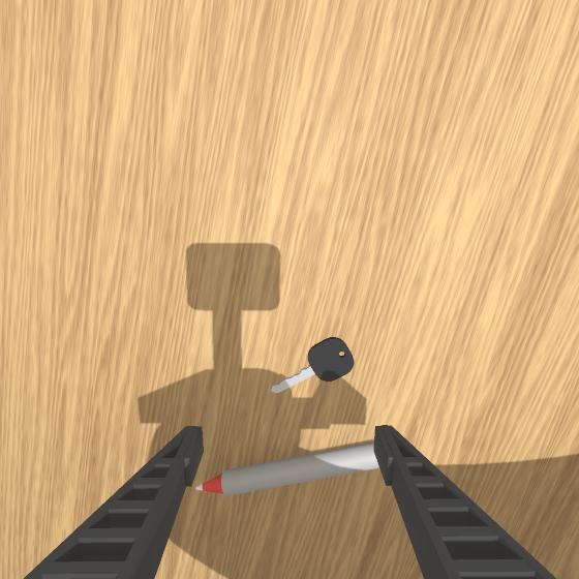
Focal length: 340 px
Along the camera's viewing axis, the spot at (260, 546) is 10 in out.
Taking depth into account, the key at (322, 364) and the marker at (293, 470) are 3 in apart.
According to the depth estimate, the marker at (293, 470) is 9 in from the camera.
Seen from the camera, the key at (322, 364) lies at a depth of 8 in.
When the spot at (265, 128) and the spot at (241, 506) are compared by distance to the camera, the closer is the spot at (265, 128).
